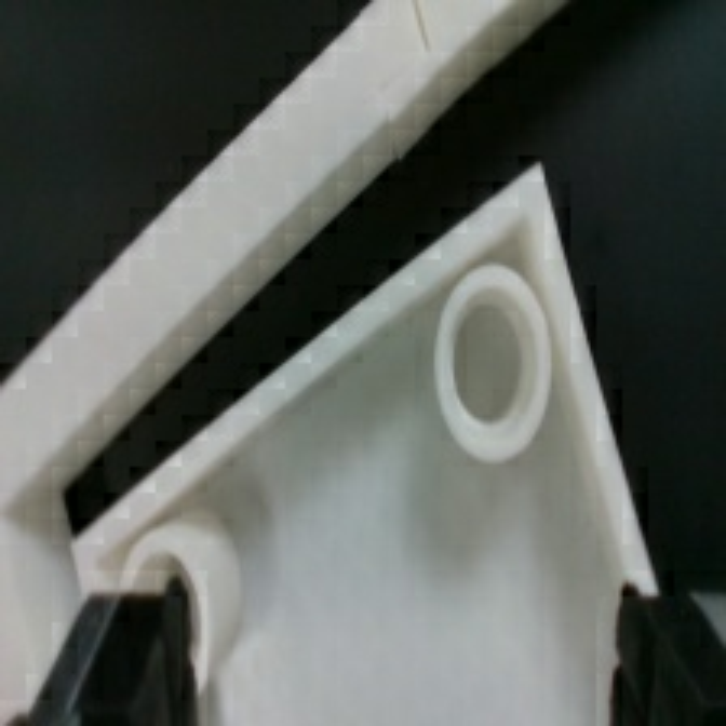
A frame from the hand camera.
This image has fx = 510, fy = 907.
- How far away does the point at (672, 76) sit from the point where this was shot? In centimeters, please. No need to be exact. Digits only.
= 17
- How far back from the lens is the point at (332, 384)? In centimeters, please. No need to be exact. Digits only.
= 19
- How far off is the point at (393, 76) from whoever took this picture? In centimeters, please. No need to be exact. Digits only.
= 16
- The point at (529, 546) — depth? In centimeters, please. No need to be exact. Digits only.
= 18
